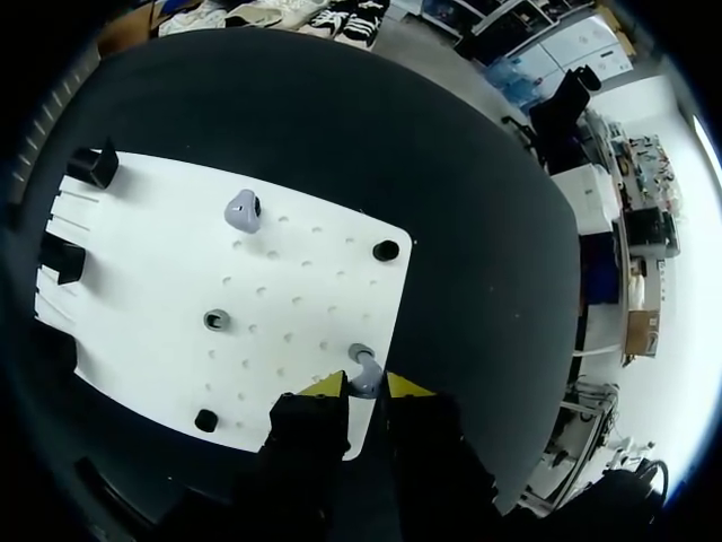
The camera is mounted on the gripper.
> How far does the camera sit from the grey post seen at <213, 321> in m? Just the number.
0.101
> Determine whether the lavender earbud seen at <364, 372> is located at a distance greater than 0.2m from the camera. True or false?
false
> The board seen at <292, 283>: more than 0.21m from the lens or not? True or false?
false
> Please give distance of the lavender earbud seen at <364, 372> from the grey post seen at <213, 321>. I need it in m. Just the number.
0.078
> Find the distance between the point at <416, 218> and the camera. I need it in m. Just the number.
0.162
> how about the point at <536, 157>, is it farther than 3m from the camera
True or false?
false
> Compare the point at <305, 156> with the point at <516, 411>: which one is closer to the camera?
point at <305, 156>
> i need the depth for the point at <475, 245>
I need it in m. Just the number.
0.184
